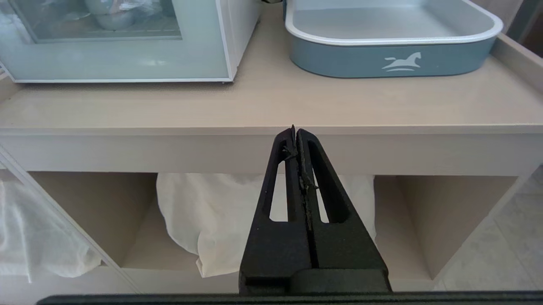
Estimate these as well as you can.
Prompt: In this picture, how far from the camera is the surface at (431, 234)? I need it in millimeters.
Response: Roughly 680 mm.

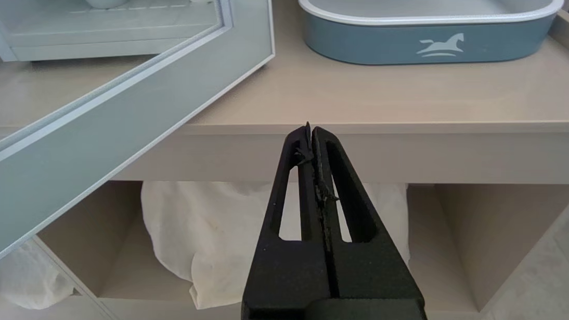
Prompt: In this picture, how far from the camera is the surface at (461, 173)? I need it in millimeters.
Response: Roughly 408 mm.

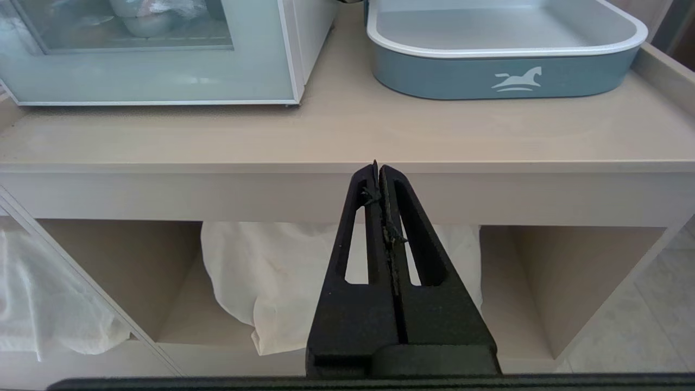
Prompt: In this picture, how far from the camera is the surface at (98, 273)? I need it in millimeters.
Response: Roughly 591 mm.

